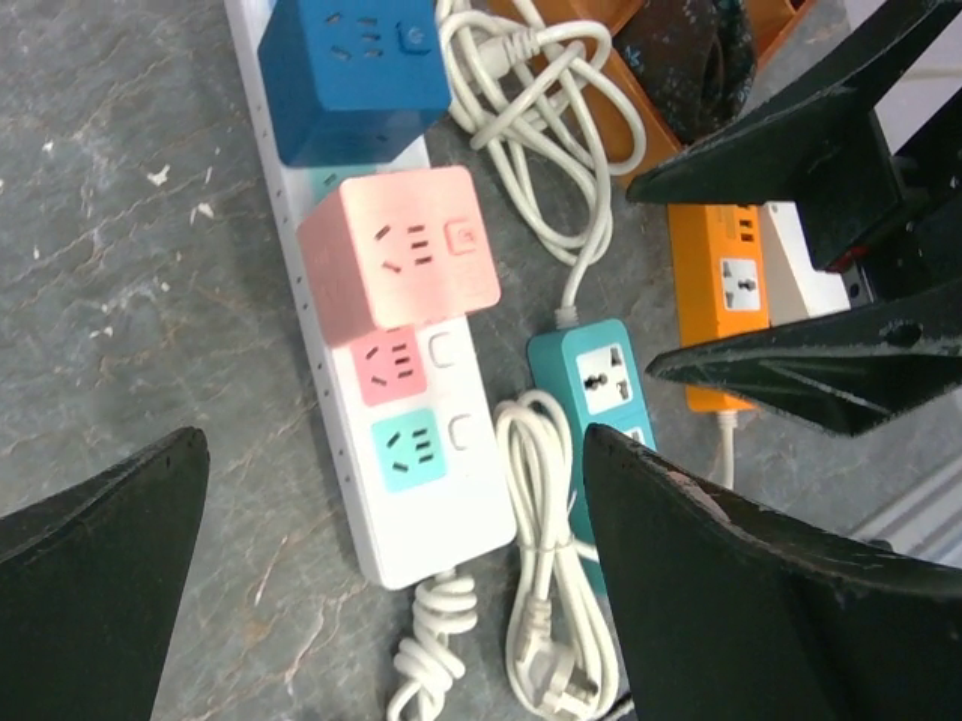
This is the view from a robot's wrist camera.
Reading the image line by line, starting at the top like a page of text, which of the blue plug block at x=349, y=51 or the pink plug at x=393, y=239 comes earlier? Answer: the blue plug block
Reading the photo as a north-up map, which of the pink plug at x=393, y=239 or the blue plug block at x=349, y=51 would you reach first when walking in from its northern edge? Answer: the blue plug block
